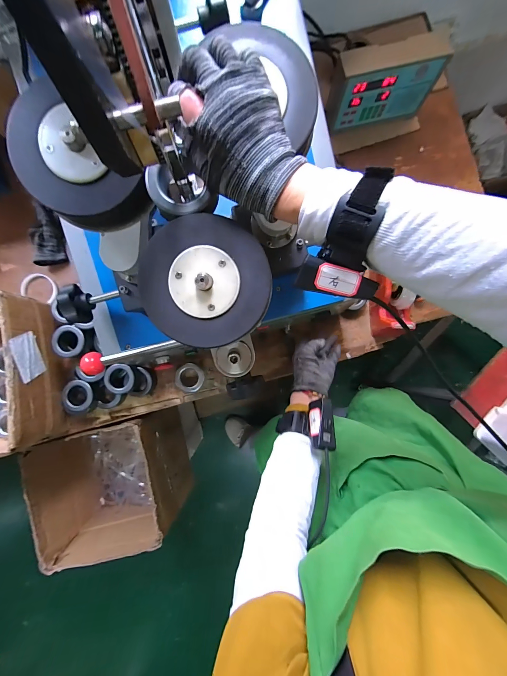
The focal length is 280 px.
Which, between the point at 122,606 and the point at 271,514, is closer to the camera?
the point at 271,514

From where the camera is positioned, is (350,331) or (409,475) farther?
(350,331)

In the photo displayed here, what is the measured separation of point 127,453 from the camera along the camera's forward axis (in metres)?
0.923

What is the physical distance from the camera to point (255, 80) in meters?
0.228

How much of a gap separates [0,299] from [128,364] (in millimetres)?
258

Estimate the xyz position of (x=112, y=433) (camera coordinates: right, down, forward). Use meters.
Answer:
(-0.459, 0.312, 0.914)

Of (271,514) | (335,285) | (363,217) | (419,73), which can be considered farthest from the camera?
(419,73)

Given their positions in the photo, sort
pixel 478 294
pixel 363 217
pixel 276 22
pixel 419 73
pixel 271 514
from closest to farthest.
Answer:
pixel 478 294, pixel 363 217, pixel 271 514, pixel 276 22, pixel 419 73

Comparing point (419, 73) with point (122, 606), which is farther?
point (122, 606)

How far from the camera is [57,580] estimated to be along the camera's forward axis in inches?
60.14

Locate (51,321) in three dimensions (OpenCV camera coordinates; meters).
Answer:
(-0.469, -0.038, 0.651)

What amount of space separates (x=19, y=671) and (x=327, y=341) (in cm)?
223.9

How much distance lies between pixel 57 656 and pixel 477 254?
2.446 m

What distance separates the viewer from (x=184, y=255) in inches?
10.93

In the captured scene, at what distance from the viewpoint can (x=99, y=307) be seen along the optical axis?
495 mm

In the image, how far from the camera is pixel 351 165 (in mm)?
706

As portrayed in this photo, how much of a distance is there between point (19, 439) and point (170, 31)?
688 mm

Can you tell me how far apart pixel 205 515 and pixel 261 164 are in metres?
1.362

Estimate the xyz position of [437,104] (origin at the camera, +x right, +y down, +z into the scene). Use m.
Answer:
(0.452, -0.574, 0.689)

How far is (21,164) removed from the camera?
0.886 feet

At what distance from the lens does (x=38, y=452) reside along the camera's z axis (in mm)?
715

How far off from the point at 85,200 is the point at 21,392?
0.449m

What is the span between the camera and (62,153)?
0.269 meters
